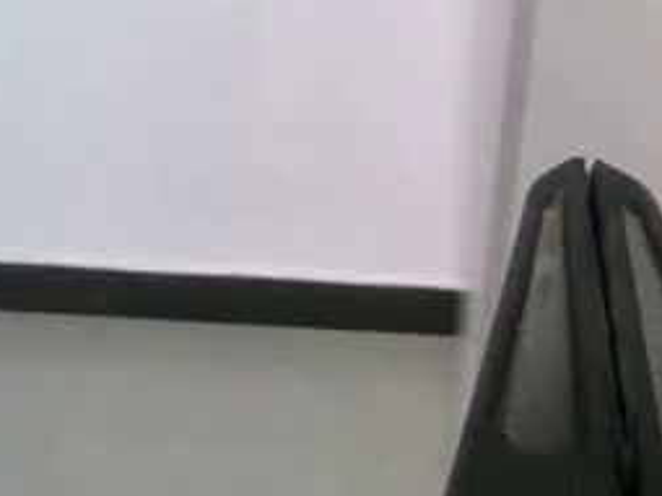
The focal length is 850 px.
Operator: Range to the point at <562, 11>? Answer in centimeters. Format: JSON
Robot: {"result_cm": 48.4}
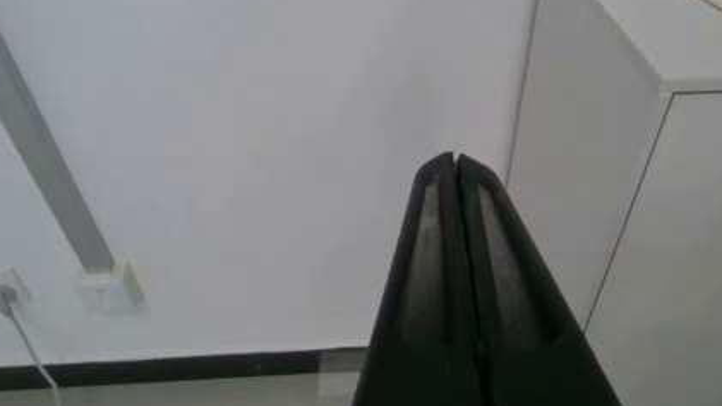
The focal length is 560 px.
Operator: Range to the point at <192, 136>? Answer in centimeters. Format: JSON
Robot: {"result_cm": 76.3}
